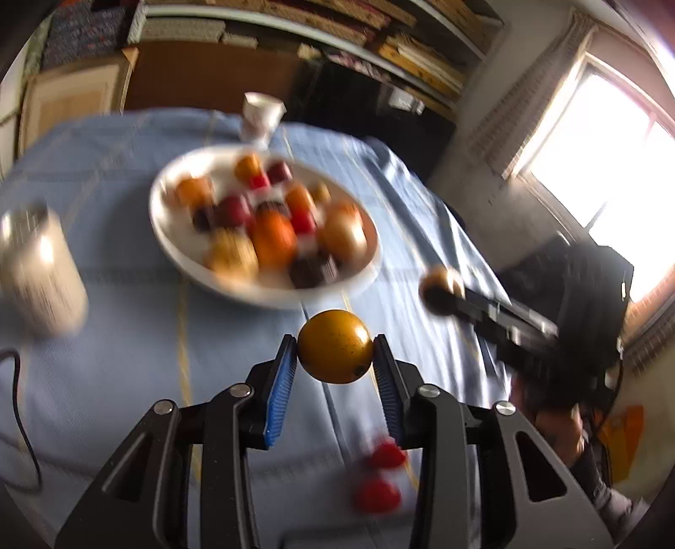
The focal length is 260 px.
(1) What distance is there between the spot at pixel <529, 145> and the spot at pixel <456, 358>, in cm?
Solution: 143.5 cm or so.
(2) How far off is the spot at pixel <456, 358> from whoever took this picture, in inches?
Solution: Roughly 10.9 in from the viewpoint.
